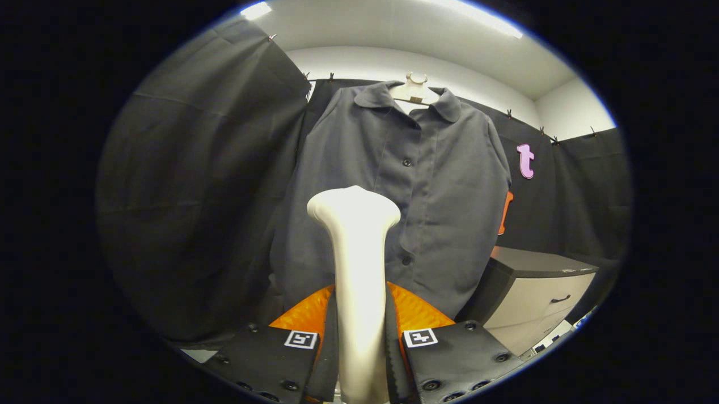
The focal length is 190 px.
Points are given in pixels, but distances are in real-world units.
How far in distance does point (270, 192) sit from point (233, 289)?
0.66 meters

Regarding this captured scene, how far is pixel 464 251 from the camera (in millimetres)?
302

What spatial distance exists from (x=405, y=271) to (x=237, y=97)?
96.0 centimetres

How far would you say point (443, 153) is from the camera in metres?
0.34

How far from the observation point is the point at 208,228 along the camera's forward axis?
0.58 meters

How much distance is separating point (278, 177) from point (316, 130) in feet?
2.57

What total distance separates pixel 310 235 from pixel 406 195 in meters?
0.19

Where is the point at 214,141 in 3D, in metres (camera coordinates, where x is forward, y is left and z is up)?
(0.517, 0.564, 0.278)

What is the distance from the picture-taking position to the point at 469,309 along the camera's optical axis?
0.29 m

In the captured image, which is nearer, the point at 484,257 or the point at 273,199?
the point at 484,257

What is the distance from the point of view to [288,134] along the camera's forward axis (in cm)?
104.5

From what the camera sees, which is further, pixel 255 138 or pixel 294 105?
pixel 294 105

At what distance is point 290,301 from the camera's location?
30.7 centimetres

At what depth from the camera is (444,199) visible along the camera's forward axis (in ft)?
1.07

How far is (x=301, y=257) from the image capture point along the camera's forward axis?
12.39 inches

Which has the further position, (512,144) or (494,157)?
(512,144)

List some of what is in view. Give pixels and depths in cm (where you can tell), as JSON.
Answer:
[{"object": "drawer", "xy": [534, 292]}, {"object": "dark grey button-up shirt", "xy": [427, 190], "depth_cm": 33.2}, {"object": "white garment steamer", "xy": [356, 270], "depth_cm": 11.6}, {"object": "pale hanger", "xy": [415, 91]}]

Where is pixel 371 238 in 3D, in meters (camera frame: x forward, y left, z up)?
(0.134, -0.009, -0.031)
